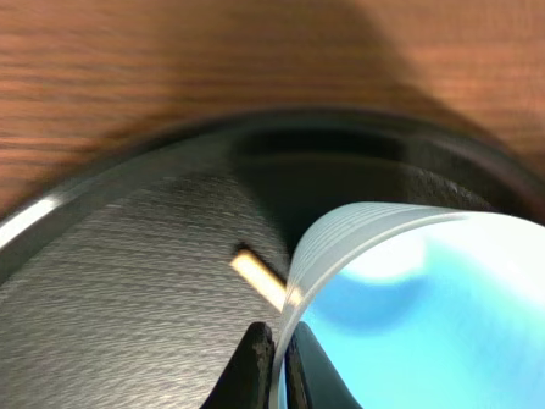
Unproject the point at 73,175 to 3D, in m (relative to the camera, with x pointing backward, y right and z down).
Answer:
(-0.138, -0.069, -0.010)

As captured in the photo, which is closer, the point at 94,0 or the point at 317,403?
the point at 317,403

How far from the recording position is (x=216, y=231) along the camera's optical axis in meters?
0.16

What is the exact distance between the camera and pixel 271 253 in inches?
6.48

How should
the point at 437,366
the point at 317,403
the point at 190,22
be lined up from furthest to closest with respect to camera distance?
the point at 190,22, the point at 437,366, the point at 317,403

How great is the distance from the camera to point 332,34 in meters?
0.17

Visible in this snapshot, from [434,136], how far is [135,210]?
0.13 metres

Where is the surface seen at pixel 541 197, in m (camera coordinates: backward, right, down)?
(-0.178, 0.124, -0.003)

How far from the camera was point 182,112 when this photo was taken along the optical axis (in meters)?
0.16

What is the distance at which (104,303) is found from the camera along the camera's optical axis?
0.15 m

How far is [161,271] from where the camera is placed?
157mm

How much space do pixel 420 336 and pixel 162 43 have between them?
0.500 feet

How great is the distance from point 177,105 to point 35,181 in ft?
0.20

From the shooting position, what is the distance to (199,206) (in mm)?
159

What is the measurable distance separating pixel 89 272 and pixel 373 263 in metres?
0.11

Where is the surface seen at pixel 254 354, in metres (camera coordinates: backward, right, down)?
(-0.077, -0.004, 0.029)

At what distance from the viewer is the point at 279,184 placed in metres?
0.16

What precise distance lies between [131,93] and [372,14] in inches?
4.31

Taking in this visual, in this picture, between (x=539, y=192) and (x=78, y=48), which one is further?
(x=539, y=192)

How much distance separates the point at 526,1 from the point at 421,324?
0.16 meters

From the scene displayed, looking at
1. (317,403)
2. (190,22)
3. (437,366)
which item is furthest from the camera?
(190,22)

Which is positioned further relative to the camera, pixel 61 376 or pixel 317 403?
pixel 61 376

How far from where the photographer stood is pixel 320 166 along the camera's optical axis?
0.17 metres
